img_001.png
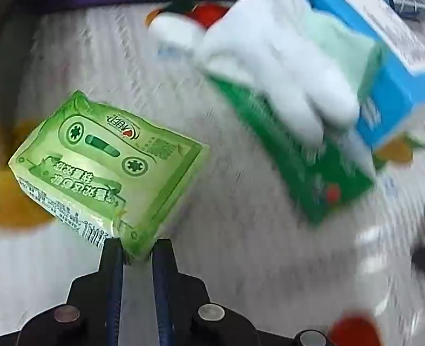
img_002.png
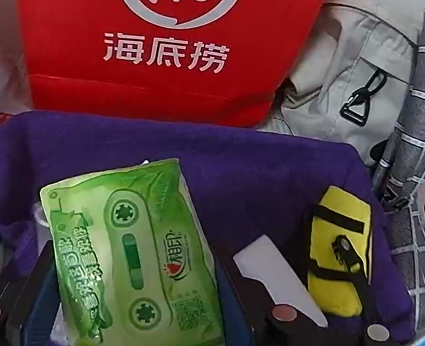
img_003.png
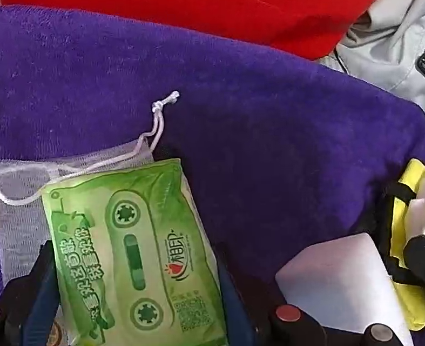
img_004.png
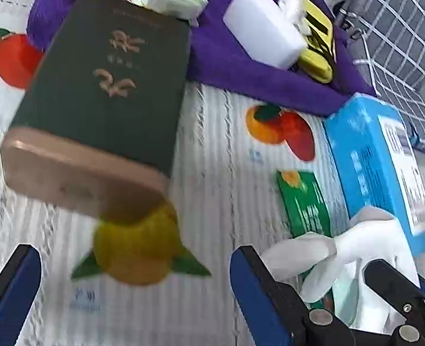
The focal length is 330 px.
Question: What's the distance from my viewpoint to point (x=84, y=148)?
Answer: Approx. 13.3cm

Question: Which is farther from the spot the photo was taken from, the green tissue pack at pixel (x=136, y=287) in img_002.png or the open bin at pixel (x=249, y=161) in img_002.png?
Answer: The open bin

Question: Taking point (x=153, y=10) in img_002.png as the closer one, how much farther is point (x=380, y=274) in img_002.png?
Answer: Approx. 6.5cm

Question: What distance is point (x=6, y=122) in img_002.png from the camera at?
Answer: Approx. 21.9cm

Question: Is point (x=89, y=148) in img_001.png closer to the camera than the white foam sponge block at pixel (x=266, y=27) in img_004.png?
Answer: Yes

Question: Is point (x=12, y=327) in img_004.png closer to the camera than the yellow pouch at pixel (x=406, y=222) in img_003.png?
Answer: Yes

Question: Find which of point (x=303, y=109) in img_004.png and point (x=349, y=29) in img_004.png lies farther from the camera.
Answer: Point (x=349, y=29) in img_004.png

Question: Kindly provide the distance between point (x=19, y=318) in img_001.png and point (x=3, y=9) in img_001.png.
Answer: Approx. 14.0cm

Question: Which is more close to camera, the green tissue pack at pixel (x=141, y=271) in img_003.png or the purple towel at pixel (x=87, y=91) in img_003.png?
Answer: The green tissue pack

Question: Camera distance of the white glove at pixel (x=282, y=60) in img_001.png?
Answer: Approx. 16.7cm

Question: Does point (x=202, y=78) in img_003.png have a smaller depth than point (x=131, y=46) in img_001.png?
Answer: Yes

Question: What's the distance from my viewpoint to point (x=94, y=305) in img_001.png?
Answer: Approx. 7.6cm

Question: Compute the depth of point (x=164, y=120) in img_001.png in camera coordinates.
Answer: Approx. 18.1cm

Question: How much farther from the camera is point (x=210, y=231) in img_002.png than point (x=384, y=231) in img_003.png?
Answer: 8.5cm

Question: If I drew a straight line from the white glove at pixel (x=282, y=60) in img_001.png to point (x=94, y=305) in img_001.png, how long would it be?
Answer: Approx. 14.7cm

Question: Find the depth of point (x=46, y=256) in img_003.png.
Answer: Approx. 9.8cm

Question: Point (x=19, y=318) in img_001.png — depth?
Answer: Approx. 11.2cm

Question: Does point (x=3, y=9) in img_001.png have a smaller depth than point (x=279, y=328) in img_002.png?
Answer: No

